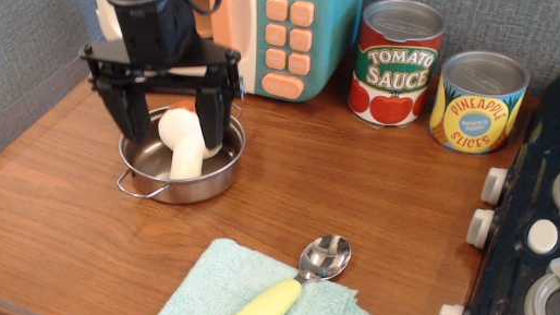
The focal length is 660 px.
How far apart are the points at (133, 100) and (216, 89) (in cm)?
7.2
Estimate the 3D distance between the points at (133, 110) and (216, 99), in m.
0.07
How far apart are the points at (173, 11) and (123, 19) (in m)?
0.03
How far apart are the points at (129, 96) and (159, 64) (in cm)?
4.4
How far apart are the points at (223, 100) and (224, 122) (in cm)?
3.3
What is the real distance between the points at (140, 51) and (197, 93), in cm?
4.1
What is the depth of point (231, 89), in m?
0.40
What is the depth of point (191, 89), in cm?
40.5
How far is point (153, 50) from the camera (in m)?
0.38
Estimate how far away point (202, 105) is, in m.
0.40
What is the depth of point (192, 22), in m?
0.41
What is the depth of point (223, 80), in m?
0.40
